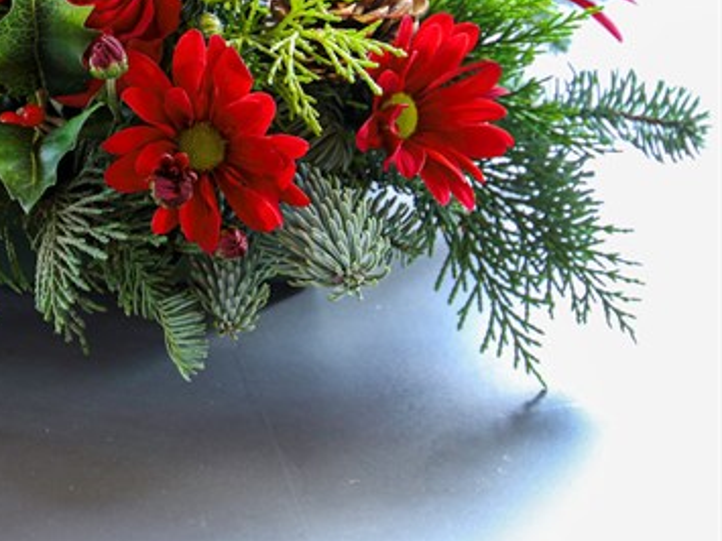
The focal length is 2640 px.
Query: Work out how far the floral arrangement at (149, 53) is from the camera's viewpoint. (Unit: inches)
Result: 33.7 inches
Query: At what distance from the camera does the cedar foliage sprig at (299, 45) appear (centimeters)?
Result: 86.9 centimeters
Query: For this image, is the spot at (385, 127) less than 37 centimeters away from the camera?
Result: No
